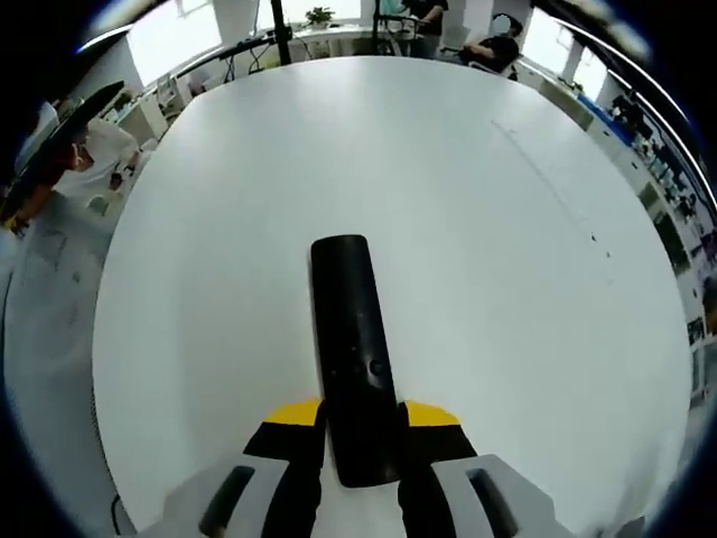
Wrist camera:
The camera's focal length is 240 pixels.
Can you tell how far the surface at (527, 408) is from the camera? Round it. approximately 12 cm
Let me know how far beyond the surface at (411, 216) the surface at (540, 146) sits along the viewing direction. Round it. approximately 7 cm
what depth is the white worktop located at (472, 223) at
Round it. approximately 17 cm
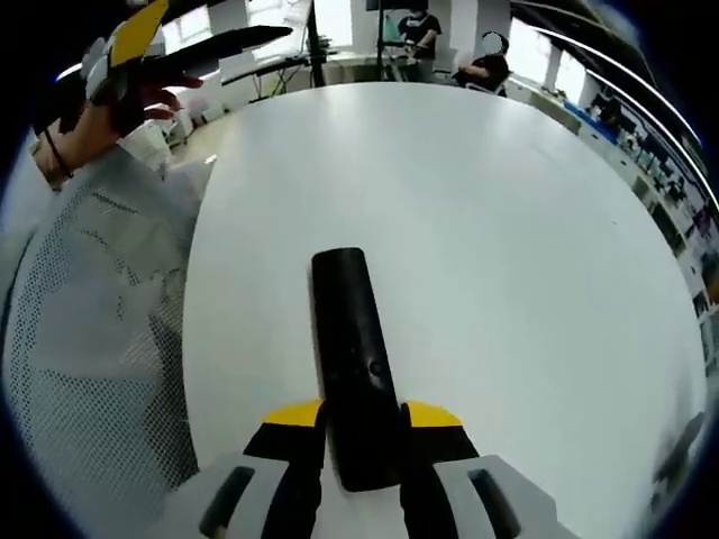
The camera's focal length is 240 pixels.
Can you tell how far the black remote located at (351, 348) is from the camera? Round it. approximately 12 cm
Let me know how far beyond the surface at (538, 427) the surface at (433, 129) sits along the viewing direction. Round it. approximately 20 cm
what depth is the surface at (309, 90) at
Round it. approximately 48 cm
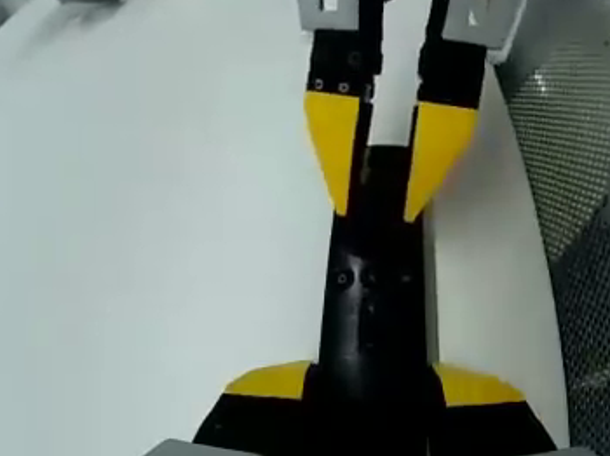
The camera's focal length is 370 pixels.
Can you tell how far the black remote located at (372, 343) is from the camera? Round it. approximately 13 cm
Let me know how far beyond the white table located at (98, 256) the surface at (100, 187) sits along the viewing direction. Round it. approximately 3 cm
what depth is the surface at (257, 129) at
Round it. approximately 21 cm
